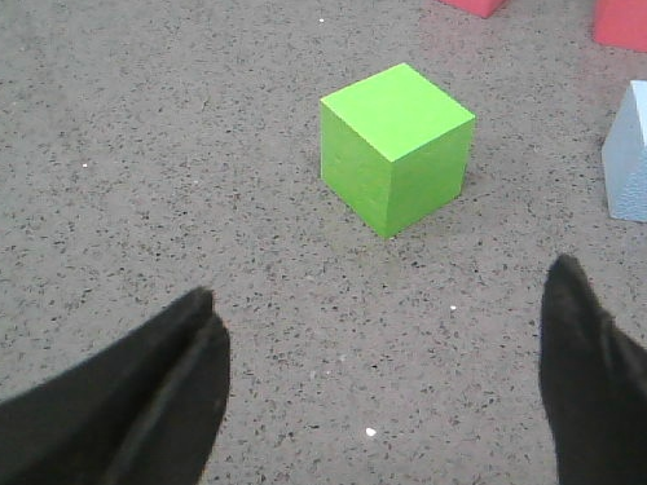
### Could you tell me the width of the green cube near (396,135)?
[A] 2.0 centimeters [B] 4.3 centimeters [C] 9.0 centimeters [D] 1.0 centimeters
[C]

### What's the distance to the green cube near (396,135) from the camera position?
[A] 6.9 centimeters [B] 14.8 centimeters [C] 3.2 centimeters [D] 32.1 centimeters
[D]

